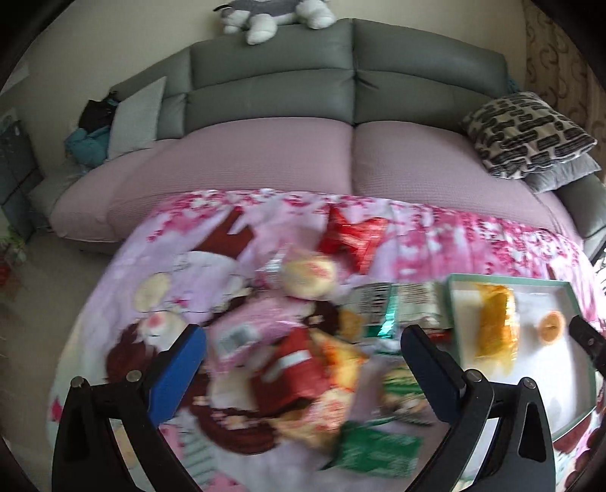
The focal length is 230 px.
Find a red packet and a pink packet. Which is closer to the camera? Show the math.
Red packet: at (293, 374), depth ≈ 16.1 cm
Pink packet: at (264, 320), depth ≈ 21.7 cm
Comparison: 16.1 < 21.7
Closer: red packet
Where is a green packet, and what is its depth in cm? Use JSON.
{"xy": [369, 451], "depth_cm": 13.5}
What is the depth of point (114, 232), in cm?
61.1
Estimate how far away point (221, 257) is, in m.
0.297
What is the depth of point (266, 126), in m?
0.697
